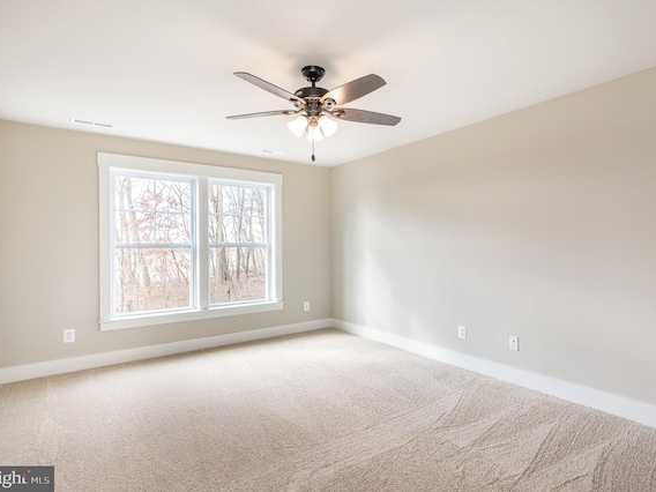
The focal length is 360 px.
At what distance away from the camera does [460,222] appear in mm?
3718

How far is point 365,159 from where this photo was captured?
4969 millimetres

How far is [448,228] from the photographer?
12.6ft

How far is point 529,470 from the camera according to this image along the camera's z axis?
199 cm

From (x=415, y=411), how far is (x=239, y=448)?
1.30 m

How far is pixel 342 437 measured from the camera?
2402mm

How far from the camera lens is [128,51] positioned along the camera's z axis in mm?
2286

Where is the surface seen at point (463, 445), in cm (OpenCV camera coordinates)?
(87, 128, 226)

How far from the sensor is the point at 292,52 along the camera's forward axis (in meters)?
2.28

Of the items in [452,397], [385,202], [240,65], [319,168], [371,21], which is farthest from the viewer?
[319,168]

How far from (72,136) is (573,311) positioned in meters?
5.02

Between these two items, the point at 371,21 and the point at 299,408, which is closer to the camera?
the point at 371,21

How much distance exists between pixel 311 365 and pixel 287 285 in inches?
62.7

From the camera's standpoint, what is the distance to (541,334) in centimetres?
304

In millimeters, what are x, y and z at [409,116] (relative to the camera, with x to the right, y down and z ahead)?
(773, -1227, 3352)

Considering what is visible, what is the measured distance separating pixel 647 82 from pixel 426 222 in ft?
7.17

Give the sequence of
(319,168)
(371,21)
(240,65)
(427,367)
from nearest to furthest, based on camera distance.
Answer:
(371,21), (240,65), (427,367), (319,168)

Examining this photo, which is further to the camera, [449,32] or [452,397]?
[452,397]

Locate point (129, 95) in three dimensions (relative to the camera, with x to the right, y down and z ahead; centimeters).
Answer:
(-157, -120, 294)

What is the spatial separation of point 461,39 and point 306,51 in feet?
3.10

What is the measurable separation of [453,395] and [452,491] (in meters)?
1.25

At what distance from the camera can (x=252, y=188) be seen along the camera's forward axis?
512 cm
